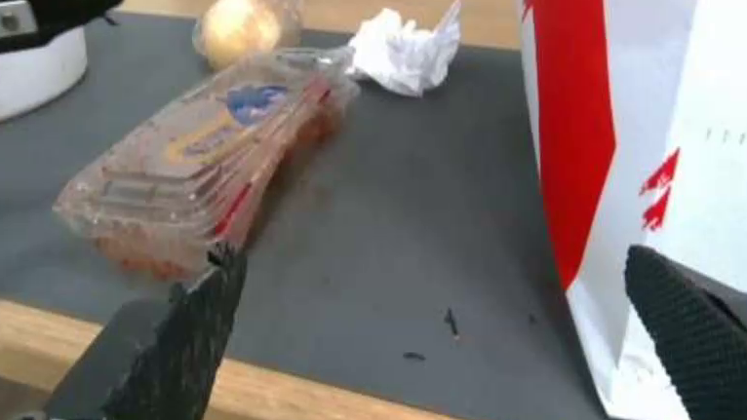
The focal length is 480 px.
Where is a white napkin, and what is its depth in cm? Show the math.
Location: (401, 57)
Opposite edges: (349, 45), (456, 48)
Size in the image = √((456 - 349)² + (48 - 45)²) = 107 px
Real size ≈ 10.3 cm
Depth = focal length × real size / size in the image = 480 × 10.3 / 107 = 46.2 cm
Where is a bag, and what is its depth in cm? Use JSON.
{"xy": [696, 44], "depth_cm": 15.0}
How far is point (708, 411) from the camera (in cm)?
9.6
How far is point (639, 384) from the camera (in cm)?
20.1
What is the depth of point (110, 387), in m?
0.079
